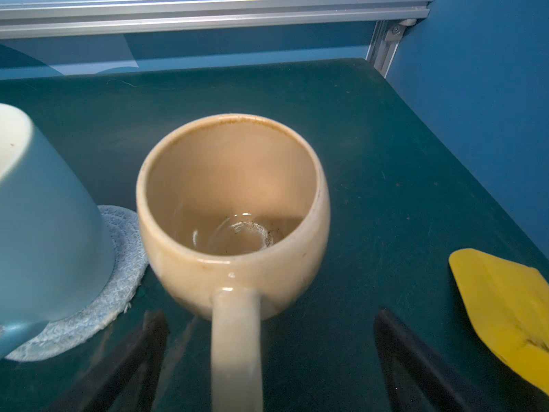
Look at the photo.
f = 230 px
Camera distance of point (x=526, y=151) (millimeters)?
225 mm

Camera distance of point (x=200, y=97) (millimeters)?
315 mm

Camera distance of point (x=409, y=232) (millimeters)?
207 mm

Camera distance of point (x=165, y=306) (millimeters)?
165 mm

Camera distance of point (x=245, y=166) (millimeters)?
153 mm

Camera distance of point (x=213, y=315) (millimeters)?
89 mm

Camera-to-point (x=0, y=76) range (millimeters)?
333 mm

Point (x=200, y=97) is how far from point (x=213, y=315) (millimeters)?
302 mm

